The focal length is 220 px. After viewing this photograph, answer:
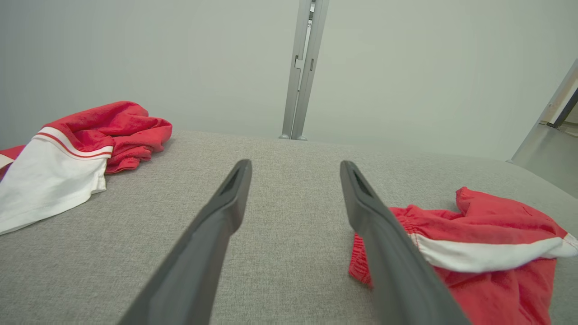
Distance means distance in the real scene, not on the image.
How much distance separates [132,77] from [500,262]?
852mm

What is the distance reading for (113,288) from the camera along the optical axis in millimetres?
172

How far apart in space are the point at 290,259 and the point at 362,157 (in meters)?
0.278

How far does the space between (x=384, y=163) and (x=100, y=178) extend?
0.446 meters

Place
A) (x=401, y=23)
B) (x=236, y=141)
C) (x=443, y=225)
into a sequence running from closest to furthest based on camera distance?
(x=443, y=225)
(x=236, y=141)
(x=401, y=23)

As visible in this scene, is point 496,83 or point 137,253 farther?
point 496,83

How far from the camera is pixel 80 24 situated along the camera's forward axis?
1.846 feet

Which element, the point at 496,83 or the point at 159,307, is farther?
the point at 496,83

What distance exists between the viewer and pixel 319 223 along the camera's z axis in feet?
0.855

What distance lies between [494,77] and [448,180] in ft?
2.082

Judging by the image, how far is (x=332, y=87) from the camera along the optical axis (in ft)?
2.346

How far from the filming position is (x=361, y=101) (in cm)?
74.8

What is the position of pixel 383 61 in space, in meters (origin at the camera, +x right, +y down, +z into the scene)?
(0.295, -0.294, 0.687)

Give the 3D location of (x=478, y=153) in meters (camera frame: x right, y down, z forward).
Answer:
(0.793, -0.008, 0.899)

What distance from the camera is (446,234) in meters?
0.150

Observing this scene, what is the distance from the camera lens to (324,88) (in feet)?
2.351

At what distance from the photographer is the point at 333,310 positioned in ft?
0.603

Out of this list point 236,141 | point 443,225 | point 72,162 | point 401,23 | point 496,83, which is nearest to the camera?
point 443,225

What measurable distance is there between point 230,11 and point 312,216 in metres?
0.594

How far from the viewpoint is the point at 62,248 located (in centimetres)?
19.3

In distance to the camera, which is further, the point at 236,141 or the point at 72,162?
the point at 236,141

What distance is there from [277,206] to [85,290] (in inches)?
7.49

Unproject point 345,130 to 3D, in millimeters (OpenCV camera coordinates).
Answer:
(203, -90, 795)
